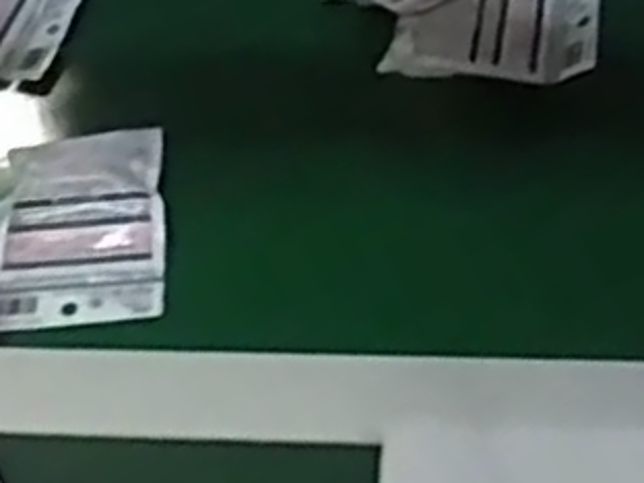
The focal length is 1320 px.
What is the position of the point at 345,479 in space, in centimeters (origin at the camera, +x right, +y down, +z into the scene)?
(1.1, 10.8, 60.4)

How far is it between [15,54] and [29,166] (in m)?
0.123

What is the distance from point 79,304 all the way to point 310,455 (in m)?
0.168

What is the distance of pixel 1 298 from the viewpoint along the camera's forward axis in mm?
717

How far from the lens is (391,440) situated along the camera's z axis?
23.77 inches

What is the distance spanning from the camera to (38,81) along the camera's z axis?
0.836m

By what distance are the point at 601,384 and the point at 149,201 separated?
0.269 metres

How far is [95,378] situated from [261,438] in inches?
3.57

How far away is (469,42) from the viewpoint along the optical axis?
78.8 centimetres

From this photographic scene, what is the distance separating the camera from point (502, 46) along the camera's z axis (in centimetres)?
78.9

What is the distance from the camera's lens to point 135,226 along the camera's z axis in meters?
0.730

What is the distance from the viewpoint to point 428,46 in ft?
2.590

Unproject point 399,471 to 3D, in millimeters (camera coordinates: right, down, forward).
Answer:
(34, 102, 595)

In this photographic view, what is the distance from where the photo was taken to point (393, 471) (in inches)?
23.42

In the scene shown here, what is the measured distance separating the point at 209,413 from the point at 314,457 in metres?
0.058

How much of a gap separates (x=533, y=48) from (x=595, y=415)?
0.259m

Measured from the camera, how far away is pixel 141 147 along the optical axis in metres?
0.754

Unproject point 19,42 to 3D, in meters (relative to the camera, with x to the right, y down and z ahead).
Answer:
(-0.198, -0.130, 0.858)
